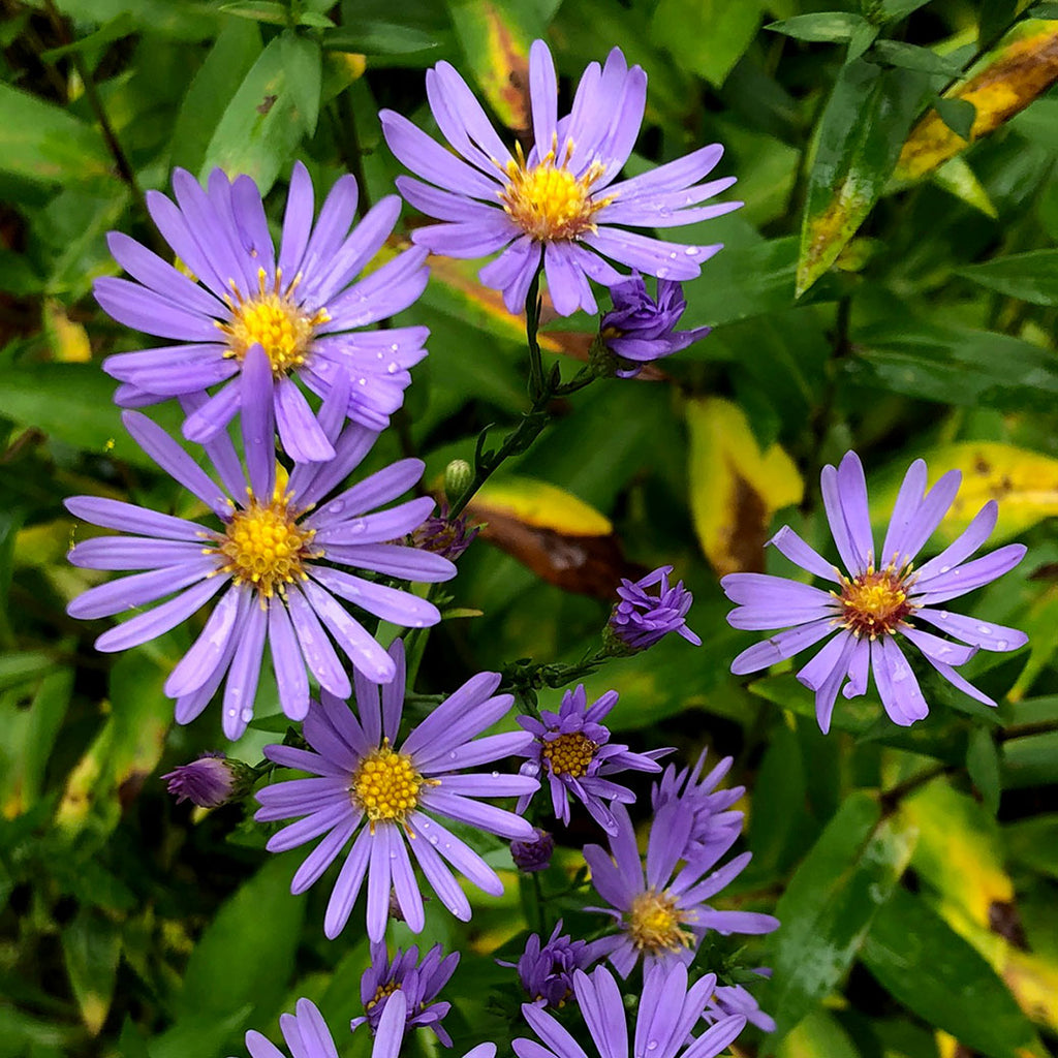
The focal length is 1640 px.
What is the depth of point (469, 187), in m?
0.137
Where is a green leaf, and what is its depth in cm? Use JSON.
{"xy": [833, 906], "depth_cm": 17.4}
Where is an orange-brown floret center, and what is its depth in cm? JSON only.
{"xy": [874, 602], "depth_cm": 14.8}
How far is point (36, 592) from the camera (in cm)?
21.3
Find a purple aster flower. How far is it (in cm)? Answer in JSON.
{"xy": [262, 562], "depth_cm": 12.7}
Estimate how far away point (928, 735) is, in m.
0.160
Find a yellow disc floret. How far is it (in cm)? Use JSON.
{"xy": [266, 546], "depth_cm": 12.7}
